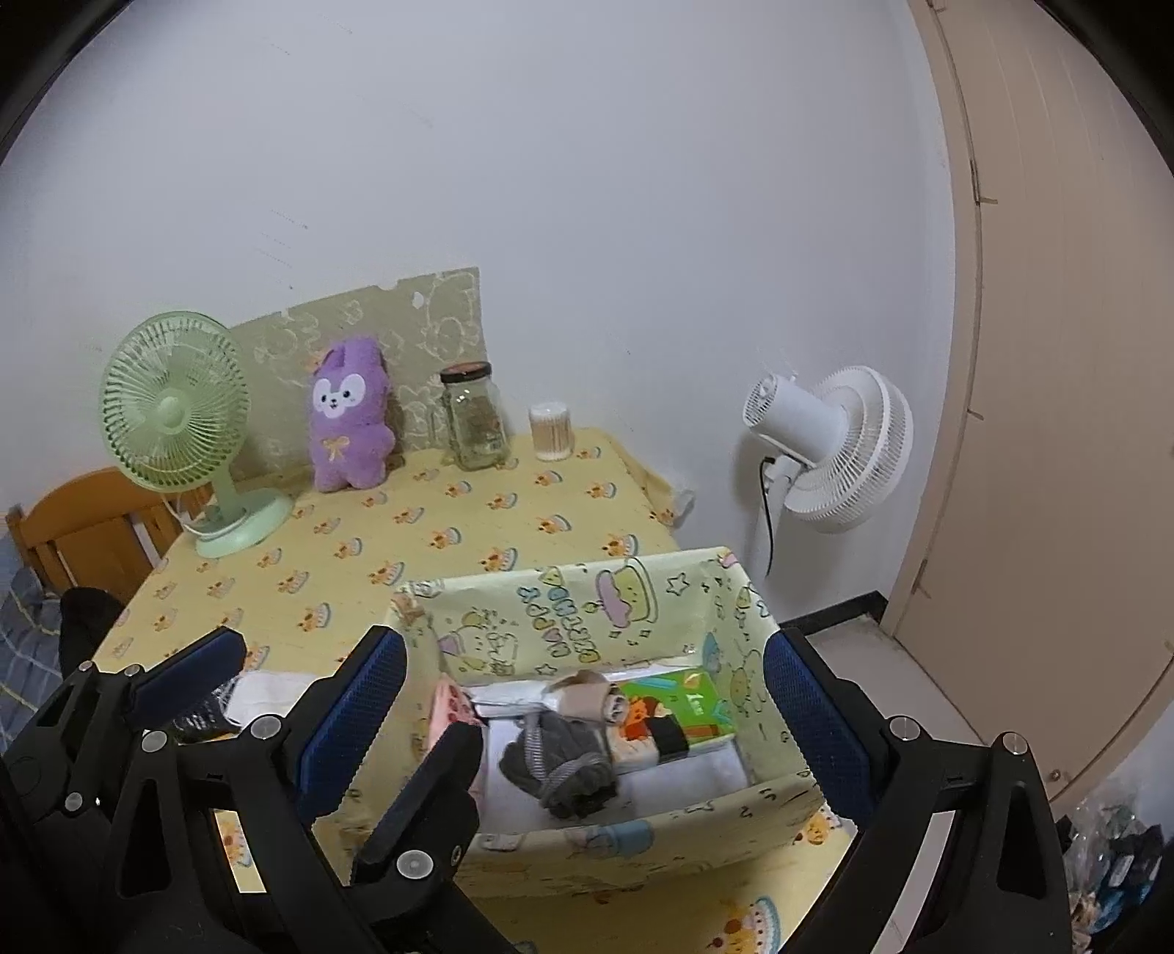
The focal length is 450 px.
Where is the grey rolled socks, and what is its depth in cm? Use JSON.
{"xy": [562, 767], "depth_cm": 19.5}
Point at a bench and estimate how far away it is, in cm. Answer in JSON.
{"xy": [470, 529], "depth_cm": 47.9}
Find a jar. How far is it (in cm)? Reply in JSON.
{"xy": [475, 423], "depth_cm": 58.6}
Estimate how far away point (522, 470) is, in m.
0.606
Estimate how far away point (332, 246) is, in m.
0.521
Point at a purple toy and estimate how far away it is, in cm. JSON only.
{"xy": [347, 426], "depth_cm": 55.9}
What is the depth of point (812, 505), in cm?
64.1
